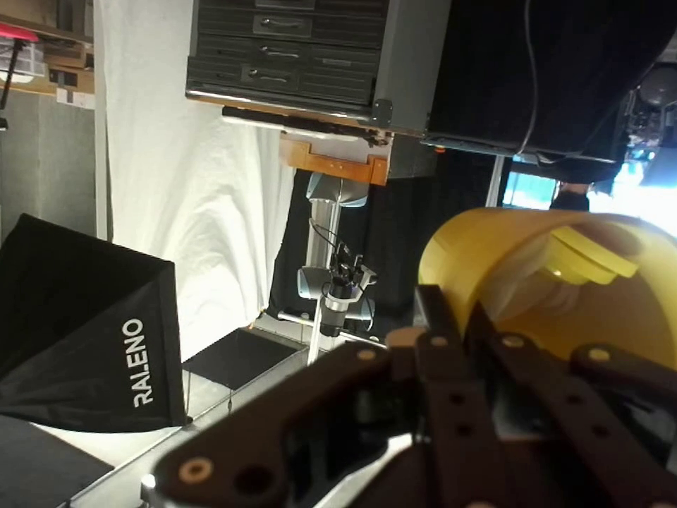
- far object the point at (190,111) vs the point at (62,312): the point at (190,111)
- far object the point at (360,44) vs the point at (662,171): the point at (662,171)
- far object the point at (49,164) vs the point at (130,182): the point at (49,164)
- the point at (393,430) range from camera: 0.4 feet
- straight-line distance the point at (62,312) to the point at (662,171): 13.9 feet
- range the point at (360,44) to the point at (190,111): 3.0 feet
